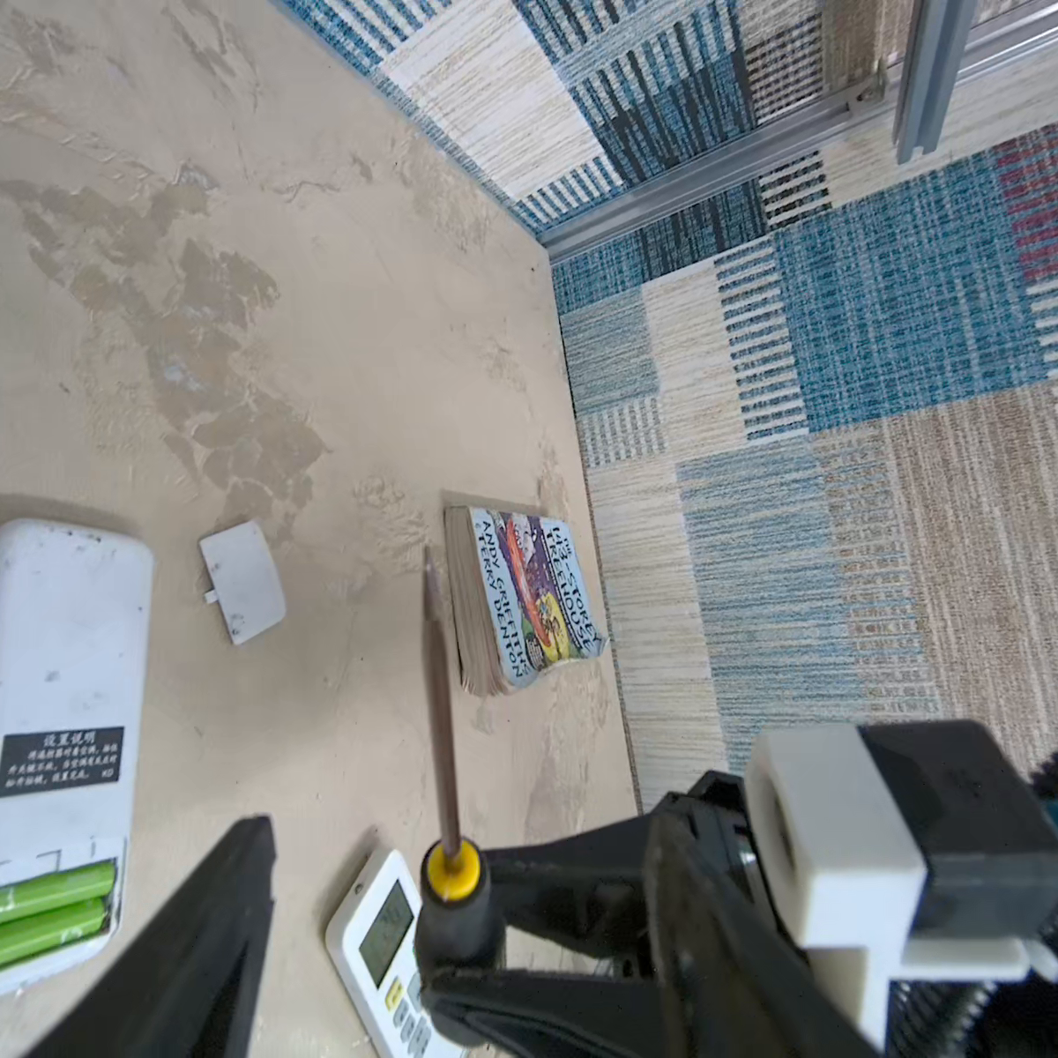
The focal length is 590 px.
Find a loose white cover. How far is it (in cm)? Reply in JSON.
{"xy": [244, 583], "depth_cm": 28.0}
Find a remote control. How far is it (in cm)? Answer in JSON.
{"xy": [48, 733], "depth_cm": 19.3}
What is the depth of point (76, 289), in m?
0.241
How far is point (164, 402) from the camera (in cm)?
26.7
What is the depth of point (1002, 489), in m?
0.559
